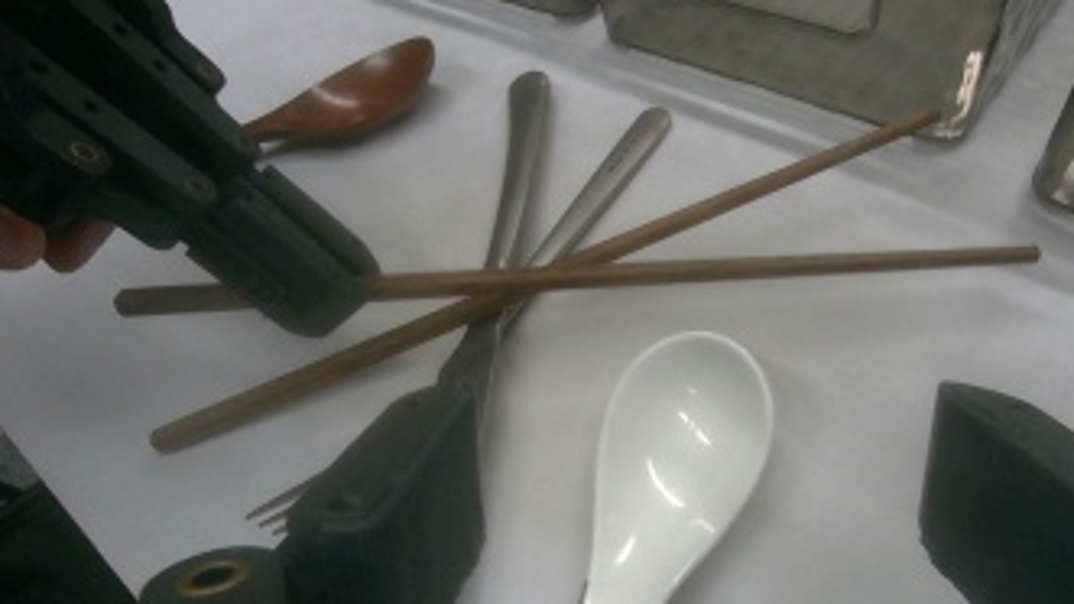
Q: Suppose something hits the white spoon seen at 689,414 on the side next to the brown wooden spoon seen at 368,92. Does the white spoon seen at 689,414 move right or left in the image?
A: right
Q: Suppose a tracker confused the two and placed the brown wooden spoon seen at 368,92 at the white spoon seen at 689,414's location. In the image, is its error toward the right or left?
A: right
